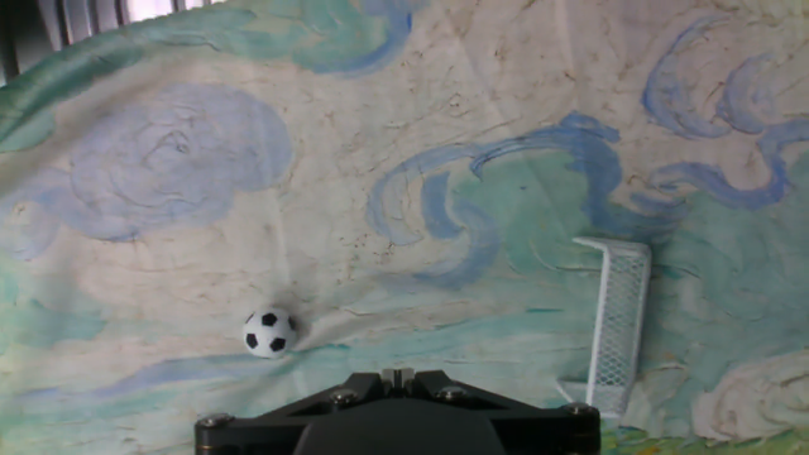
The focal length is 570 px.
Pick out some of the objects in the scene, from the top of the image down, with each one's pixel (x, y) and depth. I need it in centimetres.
1. white toy soccer goal: [626, 266], 36.8 cm
2. small soccer ball: [271, 334], 37.7 cm

